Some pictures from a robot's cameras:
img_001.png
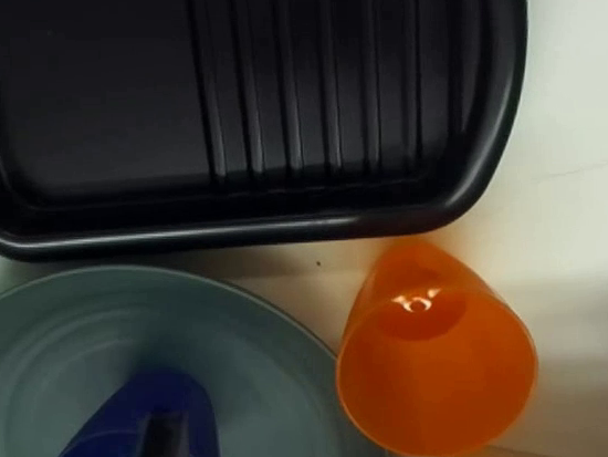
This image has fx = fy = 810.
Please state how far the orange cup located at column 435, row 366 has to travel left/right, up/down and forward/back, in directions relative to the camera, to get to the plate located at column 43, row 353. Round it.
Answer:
19 centimeters left, 1 centimeter up, 4 centimeters forward
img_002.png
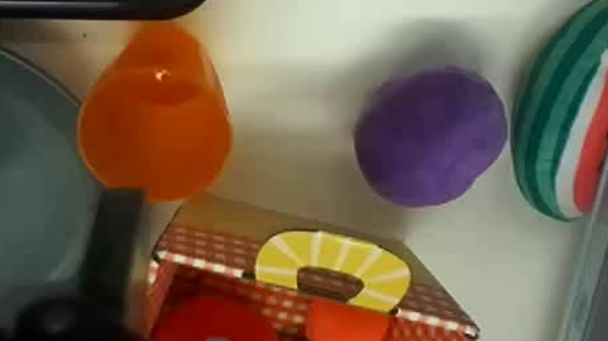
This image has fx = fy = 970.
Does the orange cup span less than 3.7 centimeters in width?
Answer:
no
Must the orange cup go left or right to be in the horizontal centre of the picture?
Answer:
right
